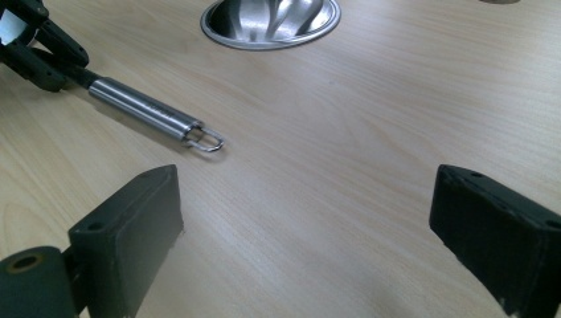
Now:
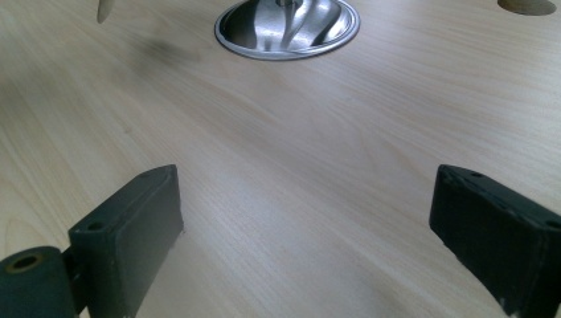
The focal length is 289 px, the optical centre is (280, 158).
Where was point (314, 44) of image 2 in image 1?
[297, 33]
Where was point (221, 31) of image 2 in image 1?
[207, 24]
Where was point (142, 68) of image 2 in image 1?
[130, 60]
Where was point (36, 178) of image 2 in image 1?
[30, 165]
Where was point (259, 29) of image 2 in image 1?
[245, 21]
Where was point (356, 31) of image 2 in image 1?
[337, 21]
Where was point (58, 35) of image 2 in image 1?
hidden
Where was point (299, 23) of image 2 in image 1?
[283, 14]
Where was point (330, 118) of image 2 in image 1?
[313, 101]
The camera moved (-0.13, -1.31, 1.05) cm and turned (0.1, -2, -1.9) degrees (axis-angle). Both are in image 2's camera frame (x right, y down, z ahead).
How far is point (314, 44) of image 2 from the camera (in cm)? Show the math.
Same point in image 1: (297, 33)
Lens distortion: small
Without the rotation = (297, 33) rotated by (-0.1, 2, 1.9) degrees = (311, 34)
Parallax in y = 34 - 44 = -10 px
Pixels from centre = 34 - 158 = -124 px
Depth = (focal length · move down - pixels from centre · move ahead) / parallax = (289 · (-1.31) - (-124) · 1.05) / (-10) = (-378.59 - (-130.2)) / (-10) = -248.39 / (-10) = 24.8 cm
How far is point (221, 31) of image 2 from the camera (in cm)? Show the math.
Same point in image 1: (207, 24)
Lens distortion: small
Without the rotation = (207, 24) rotated by (-0.1, 2, 1.9) degrees = (222, 24)
Parallax in y = 24 - 31 = -7 px, too small to triangulate
Estimated depth ≈ 28.5 cm
